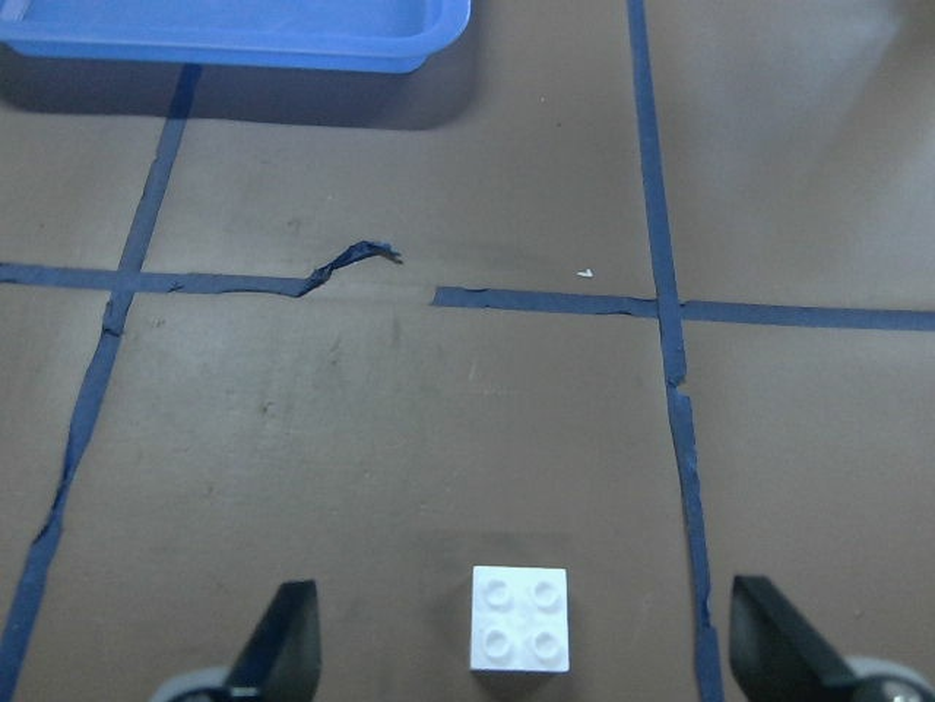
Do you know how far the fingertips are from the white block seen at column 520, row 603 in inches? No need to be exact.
3 inches.
